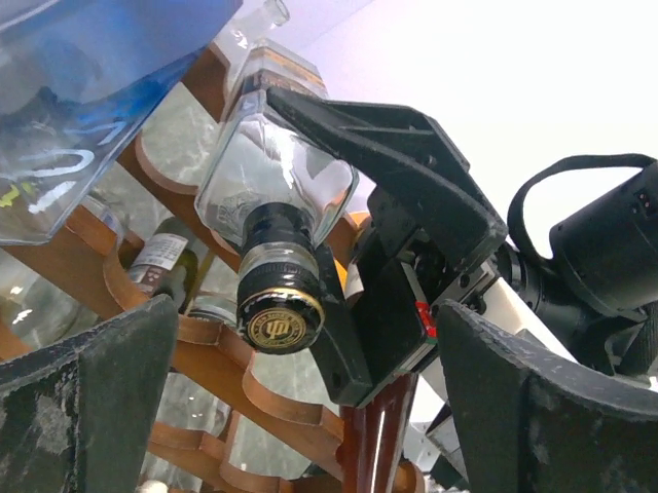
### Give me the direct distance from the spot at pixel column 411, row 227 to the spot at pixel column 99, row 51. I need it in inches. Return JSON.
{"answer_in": 5.9}

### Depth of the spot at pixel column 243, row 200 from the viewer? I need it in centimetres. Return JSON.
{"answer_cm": 19.7}

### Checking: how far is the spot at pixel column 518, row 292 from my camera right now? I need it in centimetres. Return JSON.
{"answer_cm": 21.9}

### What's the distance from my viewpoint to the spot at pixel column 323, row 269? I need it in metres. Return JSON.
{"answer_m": 0.249}

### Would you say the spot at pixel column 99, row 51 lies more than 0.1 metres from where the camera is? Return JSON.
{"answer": true}

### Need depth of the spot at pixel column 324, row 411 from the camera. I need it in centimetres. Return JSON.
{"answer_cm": 28.4}

